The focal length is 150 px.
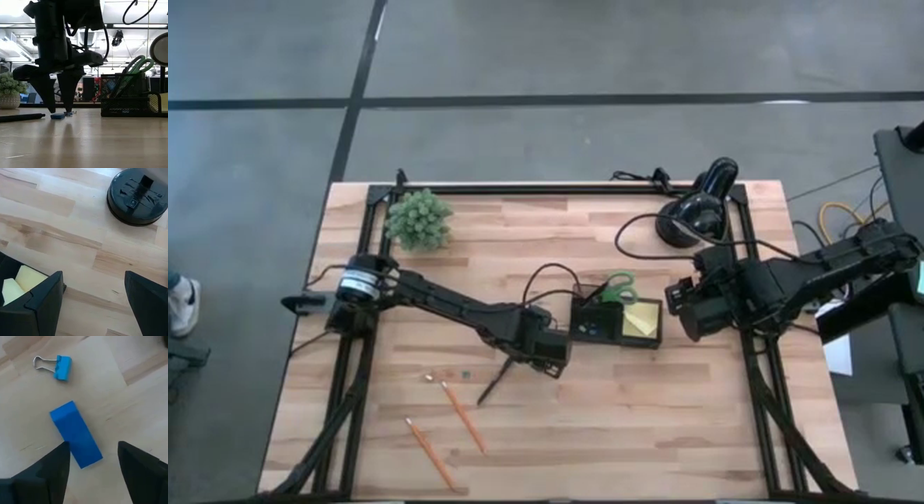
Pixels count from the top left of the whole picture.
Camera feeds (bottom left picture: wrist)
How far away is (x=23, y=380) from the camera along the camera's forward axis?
0.105 m

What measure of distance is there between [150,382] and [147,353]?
0.071 feet

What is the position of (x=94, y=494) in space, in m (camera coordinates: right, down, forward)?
(0.009, 0.065, 0.131)

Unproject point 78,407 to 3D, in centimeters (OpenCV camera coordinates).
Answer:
(-0.4, -1.0, 11.3)

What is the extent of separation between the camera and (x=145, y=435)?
124mm

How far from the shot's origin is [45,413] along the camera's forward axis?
4.38 inches

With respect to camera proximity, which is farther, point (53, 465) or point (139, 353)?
point (139, 353)

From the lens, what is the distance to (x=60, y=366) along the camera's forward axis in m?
0.102

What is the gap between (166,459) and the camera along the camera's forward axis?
13.1 centimetres

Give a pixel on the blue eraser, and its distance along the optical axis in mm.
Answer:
[75, 433], 102 mm

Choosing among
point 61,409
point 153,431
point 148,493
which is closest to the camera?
point 148,493

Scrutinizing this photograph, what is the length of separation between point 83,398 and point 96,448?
3.7cm

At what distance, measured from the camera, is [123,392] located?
11.4 cm

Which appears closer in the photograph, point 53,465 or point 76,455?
point 53,465

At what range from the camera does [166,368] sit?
113 millimetres

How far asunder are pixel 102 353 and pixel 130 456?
0.235ft

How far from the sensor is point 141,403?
11.7cm

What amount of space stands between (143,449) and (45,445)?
81 mm
